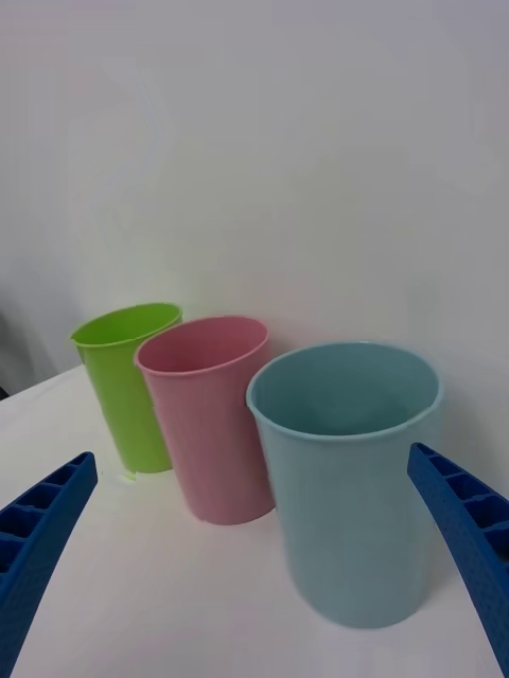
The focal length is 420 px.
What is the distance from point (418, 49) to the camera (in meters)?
0.33

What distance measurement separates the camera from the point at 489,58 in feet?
0.99

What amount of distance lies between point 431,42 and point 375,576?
438 millimetres

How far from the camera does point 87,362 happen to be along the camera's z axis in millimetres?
576

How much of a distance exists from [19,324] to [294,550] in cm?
153.1

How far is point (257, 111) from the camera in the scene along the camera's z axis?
45.8 cm

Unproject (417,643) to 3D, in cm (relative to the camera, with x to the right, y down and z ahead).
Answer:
(14.7, 26.5, 36.1)

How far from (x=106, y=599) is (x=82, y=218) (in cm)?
70.3

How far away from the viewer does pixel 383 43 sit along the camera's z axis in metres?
0.35

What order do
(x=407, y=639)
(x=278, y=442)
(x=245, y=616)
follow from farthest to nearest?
1. (x=245, y=616)
2. (x=407, y=639)
3. (x=278, y=442)

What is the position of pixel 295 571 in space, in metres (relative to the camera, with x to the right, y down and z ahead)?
(0.045, 0.229, 0.412)

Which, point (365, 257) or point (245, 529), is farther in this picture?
point (245, 529)

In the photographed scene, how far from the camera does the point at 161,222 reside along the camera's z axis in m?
0.66

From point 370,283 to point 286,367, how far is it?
126 mm

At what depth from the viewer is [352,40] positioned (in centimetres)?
36.2

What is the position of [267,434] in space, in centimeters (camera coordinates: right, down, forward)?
(1.4, 7.4, 33.4)

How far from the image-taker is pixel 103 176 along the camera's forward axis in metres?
0.74

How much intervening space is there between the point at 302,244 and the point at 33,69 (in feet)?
2.22

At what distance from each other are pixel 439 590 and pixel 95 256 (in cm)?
81.9

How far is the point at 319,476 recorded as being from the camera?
314 mm

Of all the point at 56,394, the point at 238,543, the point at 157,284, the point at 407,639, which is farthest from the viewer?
the point at 56,394

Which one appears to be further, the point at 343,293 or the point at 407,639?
the point at 343,293
